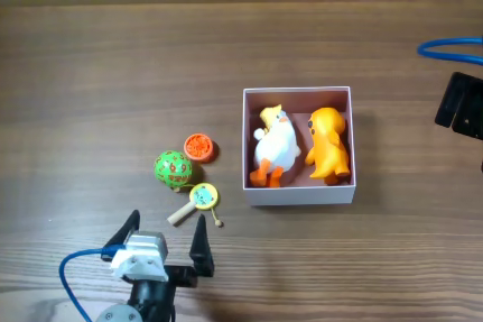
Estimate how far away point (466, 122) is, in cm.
61.9
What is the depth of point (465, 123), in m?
0.619
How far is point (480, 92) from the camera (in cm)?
60.7
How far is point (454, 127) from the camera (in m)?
0.623
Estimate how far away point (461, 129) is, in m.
0.622
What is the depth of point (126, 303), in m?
0.597
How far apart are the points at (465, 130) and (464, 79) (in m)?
0.063
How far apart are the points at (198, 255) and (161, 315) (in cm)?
9.2
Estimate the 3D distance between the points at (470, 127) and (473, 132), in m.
0.008
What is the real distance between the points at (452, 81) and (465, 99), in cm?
3.2
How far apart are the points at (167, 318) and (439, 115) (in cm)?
44.4
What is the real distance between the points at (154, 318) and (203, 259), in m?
0.097
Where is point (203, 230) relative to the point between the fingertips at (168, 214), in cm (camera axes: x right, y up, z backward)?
5.2, -2.3, 0.7
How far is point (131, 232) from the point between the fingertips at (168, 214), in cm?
6.0
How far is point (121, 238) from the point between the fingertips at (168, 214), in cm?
7.4
